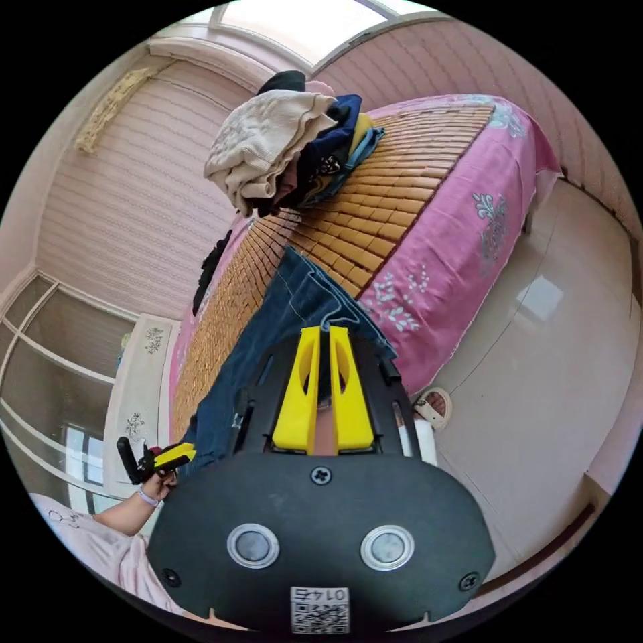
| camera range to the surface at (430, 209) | 18.7cm |
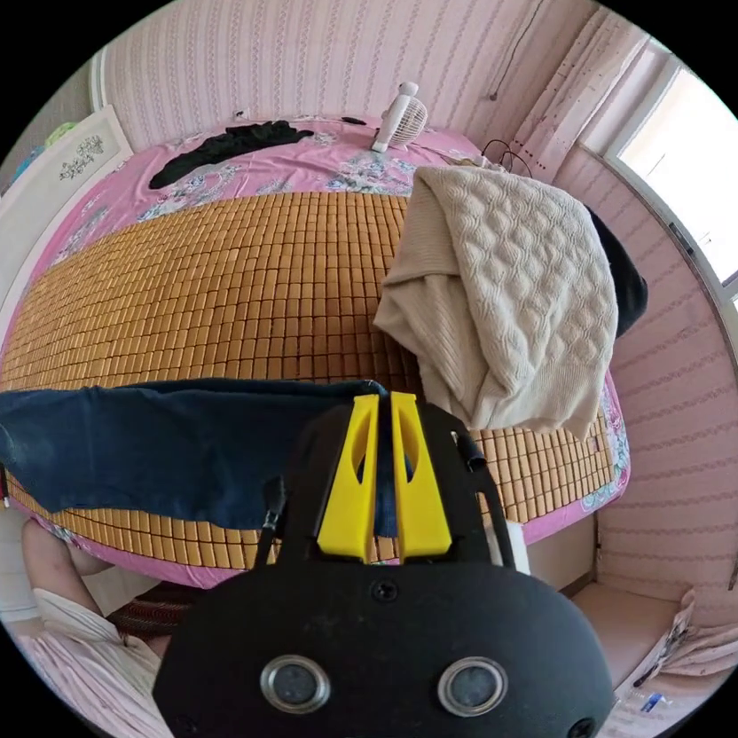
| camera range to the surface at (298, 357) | 40.4cm |
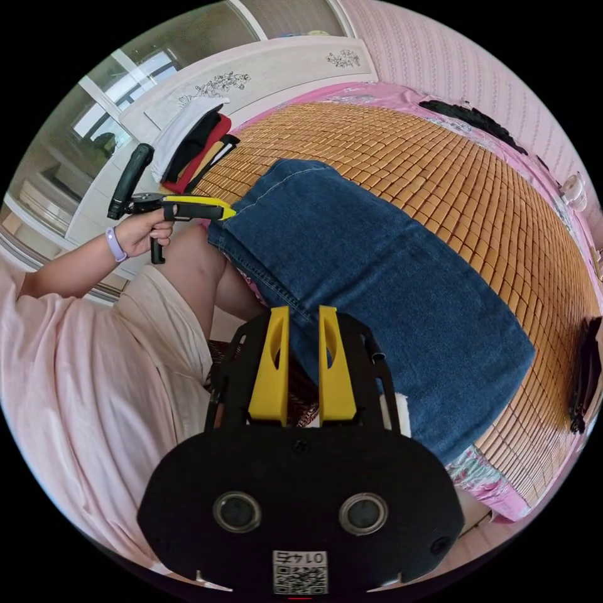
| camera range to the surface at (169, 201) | 20.0cm |
